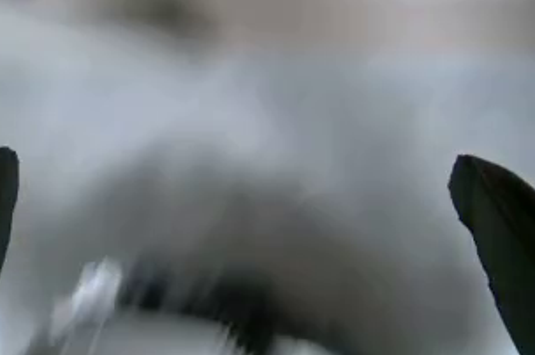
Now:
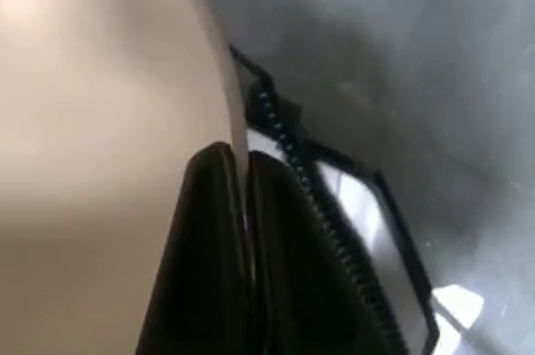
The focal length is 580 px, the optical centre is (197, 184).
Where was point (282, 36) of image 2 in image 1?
[236, 216]
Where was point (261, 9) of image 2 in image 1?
[210, 199]
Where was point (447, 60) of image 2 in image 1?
[389, 198]
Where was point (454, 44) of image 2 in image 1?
[390, 183]
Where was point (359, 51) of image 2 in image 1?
[308, 212]
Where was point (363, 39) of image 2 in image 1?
[307, 200]
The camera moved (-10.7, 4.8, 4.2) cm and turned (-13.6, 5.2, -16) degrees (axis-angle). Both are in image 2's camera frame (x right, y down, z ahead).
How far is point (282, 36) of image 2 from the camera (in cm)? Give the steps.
Match in image 1: (236, 216)
Lens distortion: small
Without the rotation = (236, 216) rotated by (13.6, -5.2, 16) degrees = (193, 81)
Parallax in x = 193 - 282 = -89 px
Pixels from centre = 193 - 197 = -4 px
Depth = (focal length * move right - pixels from centre * move ahead) / parallax = (580 * (-10.7) - (-4) * 4.2) / (-89) = (-6206 - (-16.8)) / (-89) = -6189.2 / (-89) = 69.5 cm
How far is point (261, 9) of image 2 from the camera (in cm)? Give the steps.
Match in image 1: (210, 199)
Lens distortion: small
Without the rotation = (210, 199) rotated by (13.6, -5.2, 16) degrees = (172, 57)
Parallax in x = 172 - 261 = -89 px
Pixels from centre = 172 - 197 = -25 px
Depth = (focal length * move right - pixels from centre * move ahead) / parallax = (580 * (-10.7) - (-25) * 4.2) / (-89) = (-6206 - (-105)) / (-89) = -6101 / (-89) = 68.6 cm
